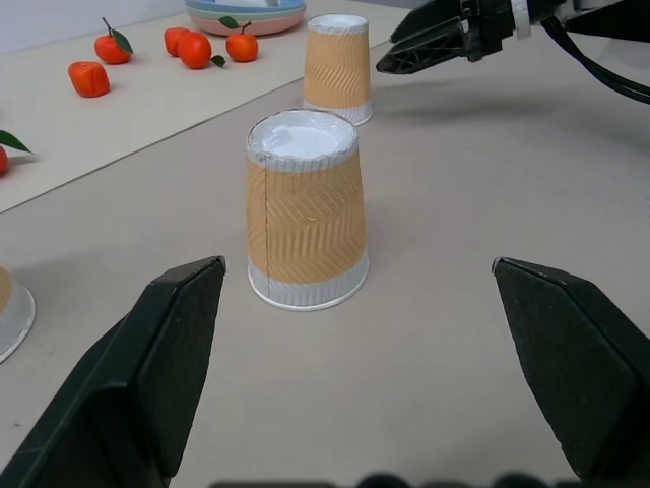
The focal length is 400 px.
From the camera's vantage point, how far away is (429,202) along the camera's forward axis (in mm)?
291

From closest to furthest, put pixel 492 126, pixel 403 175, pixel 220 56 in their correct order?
pixel 403 175
pixel 492 126
pixel 220 56

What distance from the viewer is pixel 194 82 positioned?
0.480m

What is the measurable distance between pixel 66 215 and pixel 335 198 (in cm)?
21.4

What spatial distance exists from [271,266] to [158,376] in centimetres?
14.6

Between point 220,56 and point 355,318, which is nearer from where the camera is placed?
point 355,318

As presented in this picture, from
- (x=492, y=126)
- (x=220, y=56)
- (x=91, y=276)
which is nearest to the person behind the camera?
(x=91, y=276)

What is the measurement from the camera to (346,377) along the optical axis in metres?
0.191

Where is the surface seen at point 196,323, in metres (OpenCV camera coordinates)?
(-0.026, 0.016, 0.082)

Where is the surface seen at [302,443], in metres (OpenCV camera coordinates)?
(-0.010, 0.084, 0.168)

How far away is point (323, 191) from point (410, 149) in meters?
0.186

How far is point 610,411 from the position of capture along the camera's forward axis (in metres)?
0.063

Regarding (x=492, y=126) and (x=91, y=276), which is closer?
(x=91, y=276)

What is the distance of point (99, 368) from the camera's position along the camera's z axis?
6.0 cm

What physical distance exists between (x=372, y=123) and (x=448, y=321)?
23.4cm

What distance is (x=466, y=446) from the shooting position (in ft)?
0.533

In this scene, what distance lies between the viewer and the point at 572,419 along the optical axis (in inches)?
2.87

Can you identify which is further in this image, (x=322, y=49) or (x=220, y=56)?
(x=220, y=56)

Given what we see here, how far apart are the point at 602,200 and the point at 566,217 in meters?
0.039

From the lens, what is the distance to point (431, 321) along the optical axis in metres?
0.214

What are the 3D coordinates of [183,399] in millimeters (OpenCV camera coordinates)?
(-26, 29, 74)

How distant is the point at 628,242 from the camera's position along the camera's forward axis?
0.258 m

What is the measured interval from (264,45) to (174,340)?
0.609 m
